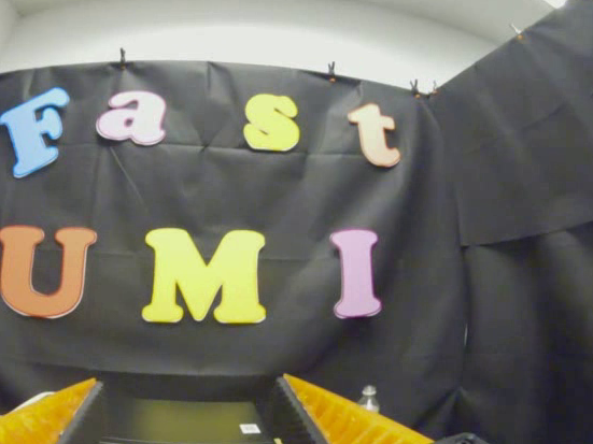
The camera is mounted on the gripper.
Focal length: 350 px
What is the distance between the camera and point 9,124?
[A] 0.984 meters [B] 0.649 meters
[A] 0.984 meters
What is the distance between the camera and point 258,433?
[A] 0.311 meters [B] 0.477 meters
[B] 0.477 meters
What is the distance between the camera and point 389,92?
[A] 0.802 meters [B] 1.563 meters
[B] 1.563 meters
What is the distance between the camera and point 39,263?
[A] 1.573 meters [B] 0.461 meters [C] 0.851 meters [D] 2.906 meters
[C] 0.851 meters
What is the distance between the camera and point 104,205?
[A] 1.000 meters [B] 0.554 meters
[A] 1.000 meters
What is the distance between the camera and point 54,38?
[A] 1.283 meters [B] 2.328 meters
[A] 1.283 meters
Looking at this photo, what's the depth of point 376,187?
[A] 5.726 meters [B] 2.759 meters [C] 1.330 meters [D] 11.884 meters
[C] 1.330 meters
